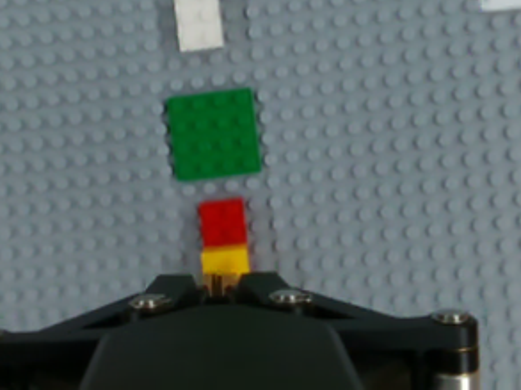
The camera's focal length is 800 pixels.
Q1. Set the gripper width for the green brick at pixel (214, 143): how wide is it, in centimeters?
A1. Just about 3.2 cm.

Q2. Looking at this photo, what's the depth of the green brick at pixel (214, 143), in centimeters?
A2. It's 29.5 cm away.

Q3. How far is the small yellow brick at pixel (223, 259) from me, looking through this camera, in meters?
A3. About 0.282 m.

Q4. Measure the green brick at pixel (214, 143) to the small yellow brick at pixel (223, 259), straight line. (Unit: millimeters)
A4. The distance is about 42 mm.

